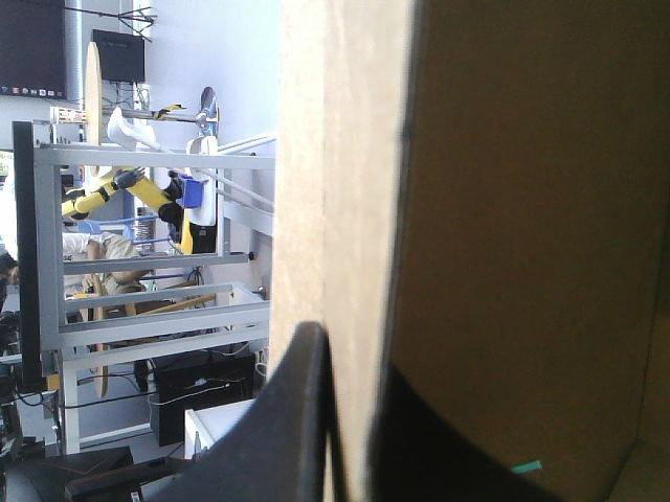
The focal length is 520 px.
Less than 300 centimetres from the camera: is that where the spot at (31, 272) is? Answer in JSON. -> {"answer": true}
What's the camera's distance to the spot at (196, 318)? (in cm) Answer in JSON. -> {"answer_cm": 152.9}
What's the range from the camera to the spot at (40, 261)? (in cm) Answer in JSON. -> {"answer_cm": 117.7}
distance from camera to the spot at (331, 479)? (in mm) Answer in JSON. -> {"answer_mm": 89}
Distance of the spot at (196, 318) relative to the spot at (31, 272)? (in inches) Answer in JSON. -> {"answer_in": 19.2}
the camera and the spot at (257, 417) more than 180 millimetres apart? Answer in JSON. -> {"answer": false}
